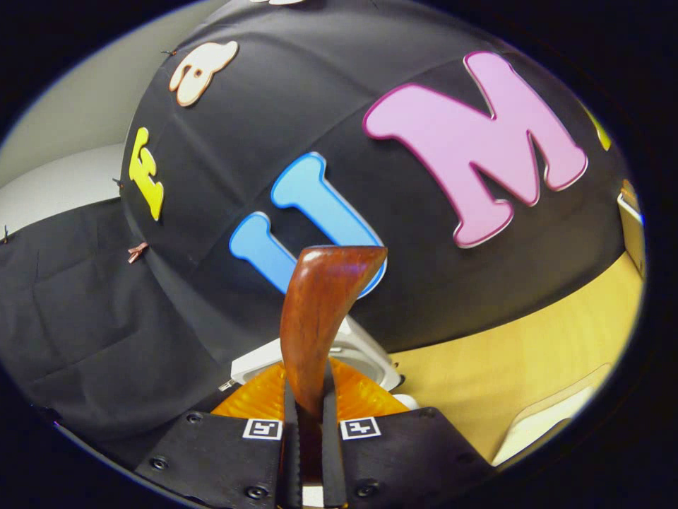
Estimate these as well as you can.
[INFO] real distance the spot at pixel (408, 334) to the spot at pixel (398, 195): 40 cm
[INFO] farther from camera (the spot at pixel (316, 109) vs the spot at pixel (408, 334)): The spot at pixel (408, 334)
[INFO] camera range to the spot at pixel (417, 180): 32 cm
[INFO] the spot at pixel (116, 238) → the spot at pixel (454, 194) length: 105 cm
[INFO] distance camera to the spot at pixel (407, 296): 45 cm
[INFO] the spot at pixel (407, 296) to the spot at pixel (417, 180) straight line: 26 cm
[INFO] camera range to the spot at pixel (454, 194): 31 cm
